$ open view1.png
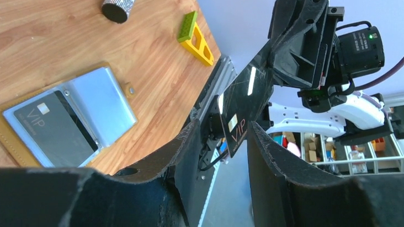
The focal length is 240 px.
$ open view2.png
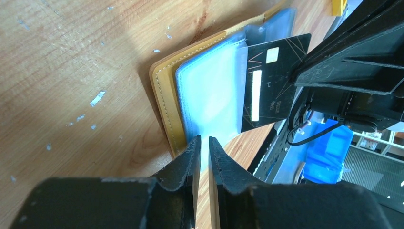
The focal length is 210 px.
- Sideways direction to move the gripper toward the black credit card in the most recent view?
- Right
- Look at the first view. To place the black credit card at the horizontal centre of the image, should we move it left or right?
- Right
